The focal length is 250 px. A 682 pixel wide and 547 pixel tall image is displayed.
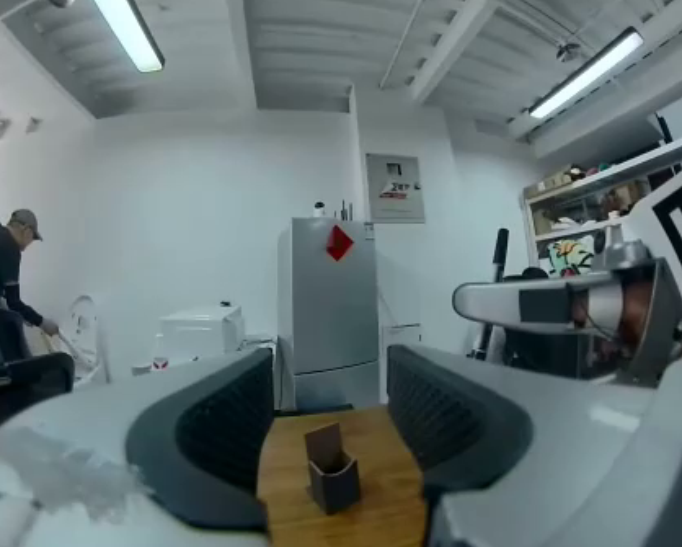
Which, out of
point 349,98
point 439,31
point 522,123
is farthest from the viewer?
point 522,123

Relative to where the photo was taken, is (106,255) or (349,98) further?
(349,98)

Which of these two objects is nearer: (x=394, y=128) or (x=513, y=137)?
(x=394, y=128)

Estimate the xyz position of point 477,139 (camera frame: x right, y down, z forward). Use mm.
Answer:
(1490, -1366, 2205)

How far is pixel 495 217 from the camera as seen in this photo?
2.221m

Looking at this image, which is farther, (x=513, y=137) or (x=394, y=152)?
(x=513, y=137)

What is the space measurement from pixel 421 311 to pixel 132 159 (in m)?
2.647

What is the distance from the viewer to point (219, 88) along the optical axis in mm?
1618

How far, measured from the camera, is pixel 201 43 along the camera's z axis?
1.113m

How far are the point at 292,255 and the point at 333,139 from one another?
4.044ft

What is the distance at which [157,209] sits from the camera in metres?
1.579

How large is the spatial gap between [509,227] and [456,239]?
91.8cm

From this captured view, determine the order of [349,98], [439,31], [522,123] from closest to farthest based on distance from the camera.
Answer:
[439,31] < [349,98] < [522,123]

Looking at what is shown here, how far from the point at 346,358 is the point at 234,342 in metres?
0.594

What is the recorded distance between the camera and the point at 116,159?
4.855ft

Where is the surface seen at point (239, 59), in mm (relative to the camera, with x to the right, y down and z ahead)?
(-684, -1411, 1179)

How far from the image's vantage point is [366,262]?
139.3cm

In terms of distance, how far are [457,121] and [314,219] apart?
2084 millimetres

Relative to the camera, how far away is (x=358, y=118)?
5.634 ft

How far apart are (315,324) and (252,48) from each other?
6.302 ft

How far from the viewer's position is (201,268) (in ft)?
5.456

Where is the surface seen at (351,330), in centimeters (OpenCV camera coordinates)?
(5.8, 31.3, 136.4)

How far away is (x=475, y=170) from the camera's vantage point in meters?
2.178
